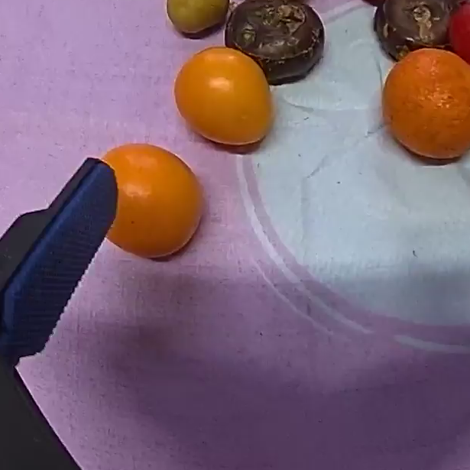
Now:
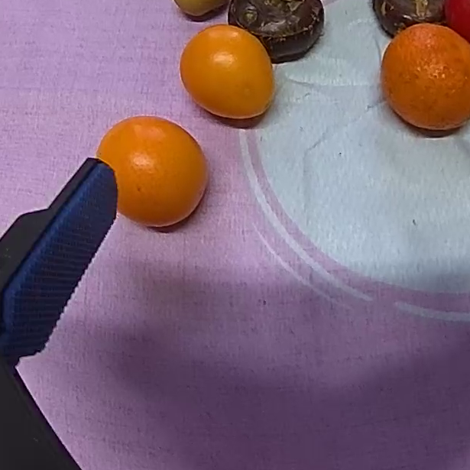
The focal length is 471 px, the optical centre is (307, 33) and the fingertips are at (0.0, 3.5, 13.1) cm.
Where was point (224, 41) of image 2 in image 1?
[220, 65]
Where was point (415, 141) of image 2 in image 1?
[416, 169]
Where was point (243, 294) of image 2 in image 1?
[239, 325]
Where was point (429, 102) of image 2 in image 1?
[432, 132]
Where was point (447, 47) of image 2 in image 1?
[452, 74]
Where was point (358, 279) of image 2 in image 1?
[357, 311]
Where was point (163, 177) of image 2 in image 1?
[157, 207]
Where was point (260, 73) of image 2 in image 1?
[257, 99]
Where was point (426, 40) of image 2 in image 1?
[430, 68]
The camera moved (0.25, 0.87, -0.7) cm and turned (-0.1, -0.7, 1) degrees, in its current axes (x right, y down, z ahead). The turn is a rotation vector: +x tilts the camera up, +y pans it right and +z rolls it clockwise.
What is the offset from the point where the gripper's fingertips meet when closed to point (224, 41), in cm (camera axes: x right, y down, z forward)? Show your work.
Same point in image 1: (220, 65)
Lens distortion: small
Without the rotation = (220, 65) rotated by (0.1, 0.7, -1) degrees = (227, 66)
Disparity in y = 66 − 41 = 25 px
Pixels from centre = 66 − 33 = 33 px
Depth = (focal length × move down − pixels from centre × move ahead) ÷ disparity = (471 × 0.87 − 33 × (-0.7)) ÷ 25 = (409.77 − (-23.1)) ÷ 25 = 432.87 ÷ 25 = 17.3 cm
Right of the camera = (x − centre x) × depth ÷ focal length = (224 − 307) × 17.3 ÷ 471 = -3.0 cm
Down from the camera = (y − centre y) × depth ÷ focal length = (41 − 33) × 17.3 ÷ 471 = 0.3 cm
From the fingertips = (right, down, depth) − fingertips = (-3.0, 0.3, 17.3) − (0.0, 3.5, 13.1) = (-3.0, -3.2, 4.2) cm
If I closed now, would that point be between the fingertips? no
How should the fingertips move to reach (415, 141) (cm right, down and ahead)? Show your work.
Same point in image 1: (416, 169)
Lens distortion: too large to triangulate
Depth by eye ≈ 18.3 cm
Right of the camera ≈ 4.3 cm
Down from the camera ≈ 4.4 cm
From the fingertips = (right, down, depth) − fingertips = (4.3, 4.4, 18.3) − (0.0, 3.5, 13.1) = (4.3, 0.9, 5.2) cm
If I closed now, would that point be between the fingertips? no
